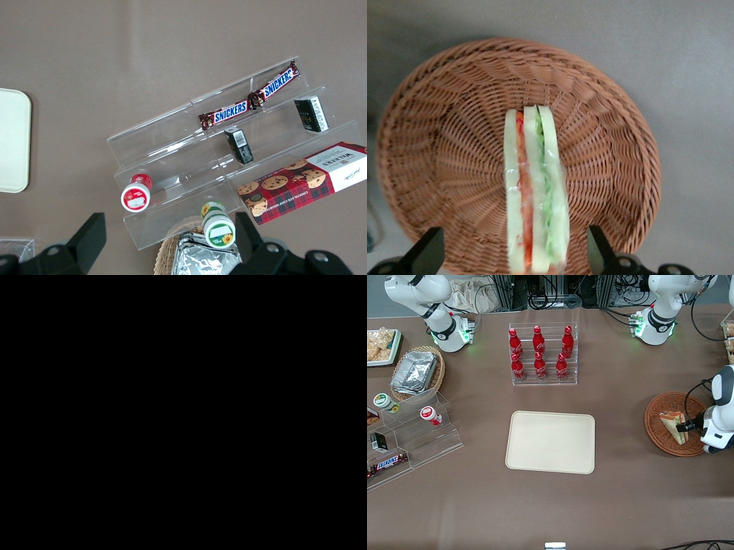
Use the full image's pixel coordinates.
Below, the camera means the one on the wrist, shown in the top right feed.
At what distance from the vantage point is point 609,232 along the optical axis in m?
0.28

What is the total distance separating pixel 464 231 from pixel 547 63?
24.5 cm

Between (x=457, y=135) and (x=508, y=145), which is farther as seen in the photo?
(x=457, y=135)

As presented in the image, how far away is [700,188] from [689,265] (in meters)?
0.12

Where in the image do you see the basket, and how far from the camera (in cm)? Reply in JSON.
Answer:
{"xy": [439, 150], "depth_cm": 29.4}

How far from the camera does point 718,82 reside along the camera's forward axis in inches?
9.89

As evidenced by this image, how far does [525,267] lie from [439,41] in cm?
23.7

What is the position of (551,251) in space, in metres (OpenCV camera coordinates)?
(0.001, 0.087, 0.187)

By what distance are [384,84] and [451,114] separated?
0.294ft

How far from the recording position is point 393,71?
281 millimetres

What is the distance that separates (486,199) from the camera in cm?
31.0

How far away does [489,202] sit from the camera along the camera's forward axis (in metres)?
0.31

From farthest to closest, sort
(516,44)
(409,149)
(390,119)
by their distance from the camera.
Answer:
(409,149) → (390,119) → (516,44)

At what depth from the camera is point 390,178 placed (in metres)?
0.27

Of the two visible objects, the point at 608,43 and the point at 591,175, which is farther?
the point at 591,175

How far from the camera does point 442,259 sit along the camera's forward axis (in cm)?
14.4

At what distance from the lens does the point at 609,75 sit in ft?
0.85

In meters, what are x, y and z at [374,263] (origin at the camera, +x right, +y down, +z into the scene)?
(-0.281, 0.200, 0.393)
